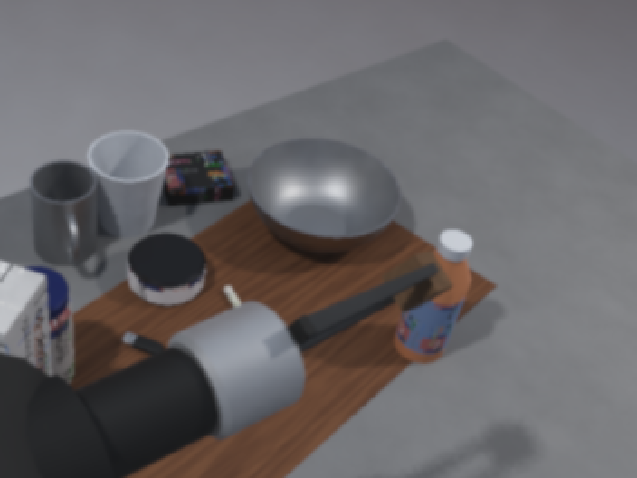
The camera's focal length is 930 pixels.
Input: Tell me the distance from the camera to the bottle at (x=438, y=315). (Unit: centimeters) Number only.
Output: 93.9
Input: Tell me the distance from the camera to the can at (x=167, y=268). (Unit: centimeters) Number only.
Output: 97.8
Input: Tell me the distance from the camera to the mug at (x=64, y=216). (Unit: centimeters) Number only.
Output: 95.3
Input: Tell me the distance from the camera to the surface at (x=350, y=201). (Unit: centimeters) Number only.
Output: 114.0
